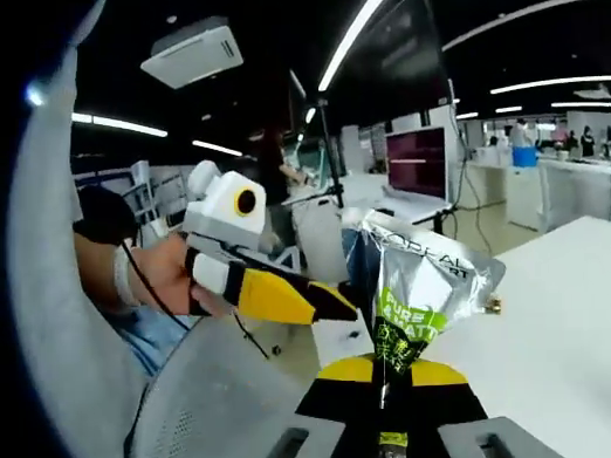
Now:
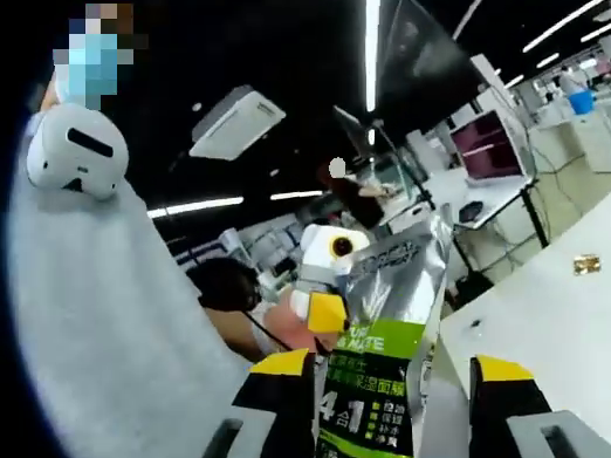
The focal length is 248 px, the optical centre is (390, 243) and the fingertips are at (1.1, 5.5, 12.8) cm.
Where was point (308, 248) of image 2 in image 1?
[211, 197]
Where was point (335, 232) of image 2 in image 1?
[245, 183]
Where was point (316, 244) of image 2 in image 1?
[222, 192]
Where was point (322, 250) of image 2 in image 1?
[226, 200]
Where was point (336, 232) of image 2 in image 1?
[246, 184]
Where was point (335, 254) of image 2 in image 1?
[238, 210]
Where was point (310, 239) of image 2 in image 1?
[217, 187]
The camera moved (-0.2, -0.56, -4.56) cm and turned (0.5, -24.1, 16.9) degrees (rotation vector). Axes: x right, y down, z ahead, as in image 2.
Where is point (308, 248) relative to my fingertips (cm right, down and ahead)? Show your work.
Match in image 1: (211, 197)
Lens distortion: too large to triangulate
Estimated depth ≈ 25.4 cm
Right of the camera ≈ -8.7 cm
Down from the camera ≈ 0.6 cm
Offset = (right, down, depth) − fingertips = (-8.7, 0.6, 25.4) − (1.1, 5.5, 12.8) = (-9.8, -4.9, 12.6) cm
If I closed now, would that point be between the fingertips? no
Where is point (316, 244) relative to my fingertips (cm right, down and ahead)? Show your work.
Match in image 1: (222, 192)
Lens distortion: too large to triangulate
Estimated depth ≈ 25.5 cm
Right of the camera ≈ -7.8 cm
Down from the camera ≈ 0.1 cm
Offset = (right, down, depth) − fingertips = (-7.8, 0.1, 25.5) − (1.1, 5.5, 12.8) = (-8.9, -5.4, 12.7) cm
If I closed now, would that point be between the fingertips? no
